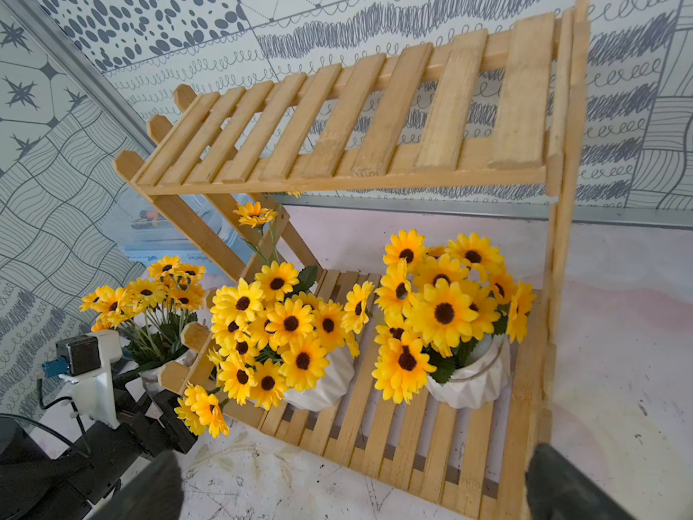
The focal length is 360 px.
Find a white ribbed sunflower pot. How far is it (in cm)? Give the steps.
Location: (327, 392)
Opposite edges: (298, 408), (352, 360)
Span in pixels = sqrt((352 - 298)^2 + (408 - 360)^2) = 72 px
True span: about 7.3 cm
Distance from the camera = focal length * true span / span in pixels = 360 * 7.3 / 72 = 36.5 cm
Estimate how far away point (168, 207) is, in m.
0.295
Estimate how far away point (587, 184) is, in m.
0.421
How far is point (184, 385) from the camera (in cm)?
31.7
